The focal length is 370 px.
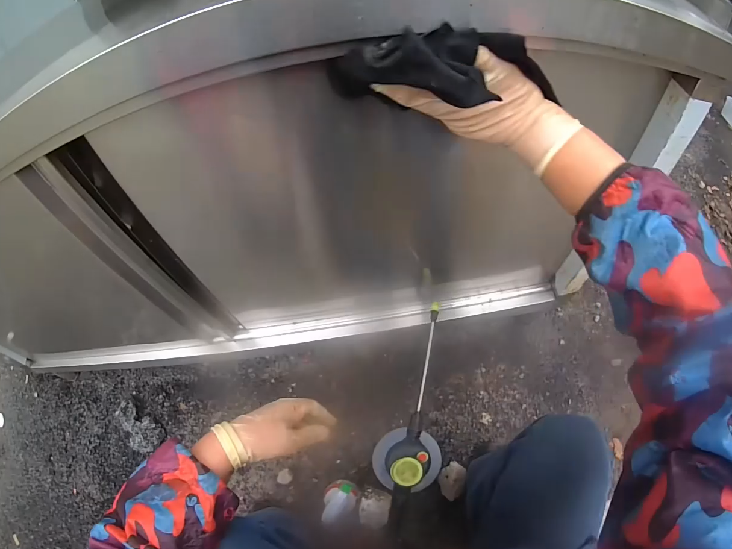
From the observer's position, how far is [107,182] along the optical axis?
1.162 feet

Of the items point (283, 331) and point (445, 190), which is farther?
point (445, 190)

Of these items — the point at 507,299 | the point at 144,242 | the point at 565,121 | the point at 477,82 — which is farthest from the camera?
the point at 507,299

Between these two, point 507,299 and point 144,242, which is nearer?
point 144,242

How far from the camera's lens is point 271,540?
38.4 cm

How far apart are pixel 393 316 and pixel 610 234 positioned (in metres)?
0.521

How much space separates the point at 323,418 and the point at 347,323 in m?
0.304

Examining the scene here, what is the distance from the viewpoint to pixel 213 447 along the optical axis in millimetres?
320

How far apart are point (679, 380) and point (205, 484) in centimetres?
39.6

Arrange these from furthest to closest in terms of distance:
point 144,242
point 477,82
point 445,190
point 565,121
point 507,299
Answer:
1. point 445,190
2. point 507,299
3. point 144,242
4. point 565,121
5. point 477,82

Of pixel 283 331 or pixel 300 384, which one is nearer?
pixel 283 331

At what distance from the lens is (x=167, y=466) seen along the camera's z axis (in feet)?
0.987

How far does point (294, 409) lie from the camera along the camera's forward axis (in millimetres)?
394

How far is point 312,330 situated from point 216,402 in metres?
0.363

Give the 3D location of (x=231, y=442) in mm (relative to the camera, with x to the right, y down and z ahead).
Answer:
(-138, 170, 329)

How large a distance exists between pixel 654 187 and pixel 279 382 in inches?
33.14

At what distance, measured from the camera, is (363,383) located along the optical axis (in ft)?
2.731

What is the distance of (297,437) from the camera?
0.374 metres

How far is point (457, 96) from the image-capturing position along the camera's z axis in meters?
0.204

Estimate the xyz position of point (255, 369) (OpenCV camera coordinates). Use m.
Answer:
(-0.277, 0.236, 0.874)

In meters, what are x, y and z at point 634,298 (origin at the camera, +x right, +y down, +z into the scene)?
(0.218, 0.019, 0.241)

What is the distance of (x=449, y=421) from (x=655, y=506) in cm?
68.0

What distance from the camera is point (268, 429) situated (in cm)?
35.0
